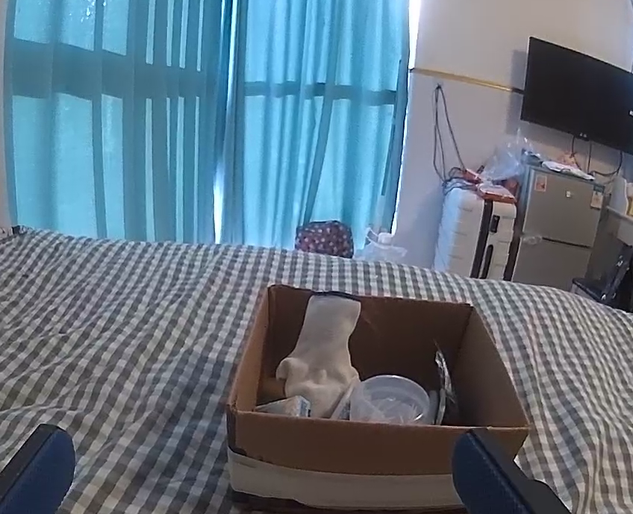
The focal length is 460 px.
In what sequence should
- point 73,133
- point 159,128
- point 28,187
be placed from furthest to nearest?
point 159,128, point 73,133, point 28,187

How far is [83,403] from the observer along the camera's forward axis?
38.1cm

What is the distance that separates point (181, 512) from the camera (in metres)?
0.30

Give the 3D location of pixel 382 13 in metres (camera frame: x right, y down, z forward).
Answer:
(0.371, -1.267, 2.137)

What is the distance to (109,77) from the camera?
1154 millimetres

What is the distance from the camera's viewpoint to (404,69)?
86.70 inches

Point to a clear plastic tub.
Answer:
(389,400)

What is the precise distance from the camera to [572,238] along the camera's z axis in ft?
6.19

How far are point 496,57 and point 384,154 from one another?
81.3cm

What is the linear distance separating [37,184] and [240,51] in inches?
60.86

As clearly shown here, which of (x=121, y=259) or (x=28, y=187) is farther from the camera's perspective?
(x=28, y=187)

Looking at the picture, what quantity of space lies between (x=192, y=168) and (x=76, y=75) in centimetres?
90.7

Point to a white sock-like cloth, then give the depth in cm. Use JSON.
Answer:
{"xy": [322, 352], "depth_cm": 40.4}

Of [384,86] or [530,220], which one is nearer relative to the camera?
[530,220]

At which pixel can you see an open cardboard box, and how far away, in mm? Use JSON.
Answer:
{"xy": [378, 449], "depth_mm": 289}

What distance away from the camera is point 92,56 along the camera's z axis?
1.05 metres

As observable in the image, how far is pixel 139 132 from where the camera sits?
4.532 feet

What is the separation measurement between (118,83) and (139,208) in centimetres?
43.9

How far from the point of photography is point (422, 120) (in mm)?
2215

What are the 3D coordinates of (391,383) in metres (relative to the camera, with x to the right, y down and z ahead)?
(0.062, 0.101, 0.360)
